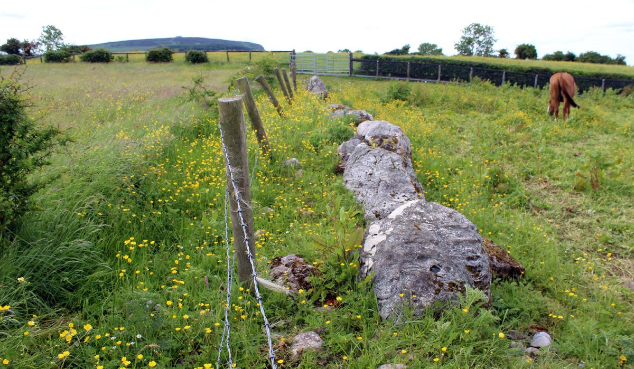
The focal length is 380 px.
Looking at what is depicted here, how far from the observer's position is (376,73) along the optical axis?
101 ft

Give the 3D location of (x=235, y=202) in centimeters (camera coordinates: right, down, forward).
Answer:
(-67, 15, 309)

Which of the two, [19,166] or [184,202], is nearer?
[19,166]

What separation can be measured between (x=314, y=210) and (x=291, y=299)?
2243mm

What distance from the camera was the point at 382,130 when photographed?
7.39 metres

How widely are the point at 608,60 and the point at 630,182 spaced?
49.8m

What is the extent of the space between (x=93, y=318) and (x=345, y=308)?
2080mm

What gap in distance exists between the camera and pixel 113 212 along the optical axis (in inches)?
172

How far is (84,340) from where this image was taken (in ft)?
9.16

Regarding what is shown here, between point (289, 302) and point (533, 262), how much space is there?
3225 millimetres

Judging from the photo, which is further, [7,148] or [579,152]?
[579,152]

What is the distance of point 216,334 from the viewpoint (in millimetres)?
2920

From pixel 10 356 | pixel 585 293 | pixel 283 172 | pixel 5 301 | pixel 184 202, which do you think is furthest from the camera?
pixel 283 172

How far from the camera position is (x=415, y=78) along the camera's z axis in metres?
30.0

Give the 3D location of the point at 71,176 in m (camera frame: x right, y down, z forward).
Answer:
(-3.01, -0.10, 4.63)

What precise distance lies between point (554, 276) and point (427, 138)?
6422 mm

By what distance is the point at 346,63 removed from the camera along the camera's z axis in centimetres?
3250

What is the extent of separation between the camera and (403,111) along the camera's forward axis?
13.6 meters

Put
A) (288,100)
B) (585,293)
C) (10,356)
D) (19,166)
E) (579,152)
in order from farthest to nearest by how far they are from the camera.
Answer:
1. (288,100)
2. (579,152)
3. (585,293)
4. (19,166)
5. (10,356)

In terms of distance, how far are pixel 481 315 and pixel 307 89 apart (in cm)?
1423

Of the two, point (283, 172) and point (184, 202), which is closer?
point (184, 202)

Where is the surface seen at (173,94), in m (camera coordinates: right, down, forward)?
(-4.85, -3.06, 12.77)

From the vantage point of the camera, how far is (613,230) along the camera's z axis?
5789 mm
